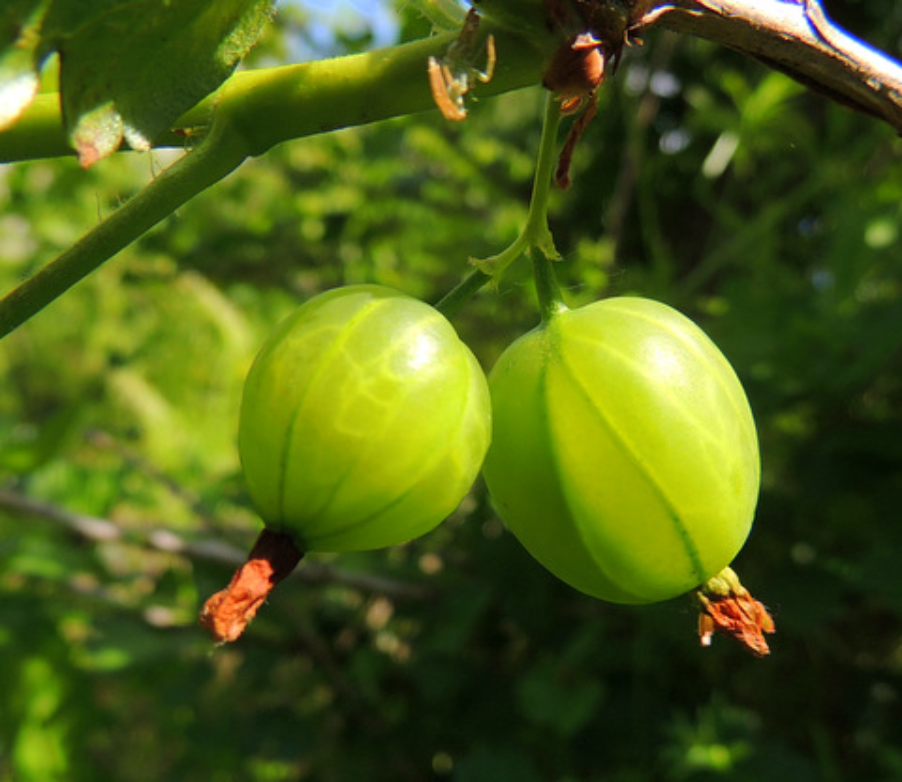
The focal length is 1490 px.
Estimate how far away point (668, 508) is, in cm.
8.2
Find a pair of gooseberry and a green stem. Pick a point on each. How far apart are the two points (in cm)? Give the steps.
Pair of gooseberry: pixel (538, 437), depth ≈ 8.3 cm
Green stem: pixel (527, 235), depth ≈ 8.5 cm
Gap across the image ≈ 1.1 cm
Depth gap = 8.5 - 8.3 = 0.2 cm
Distance = sqrt(gap across the image^2 + depth gap^2) = sqrt(1.1^2 + 0.2^2) = 1.1 cm
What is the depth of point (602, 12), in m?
0.074
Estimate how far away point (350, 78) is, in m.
0.076
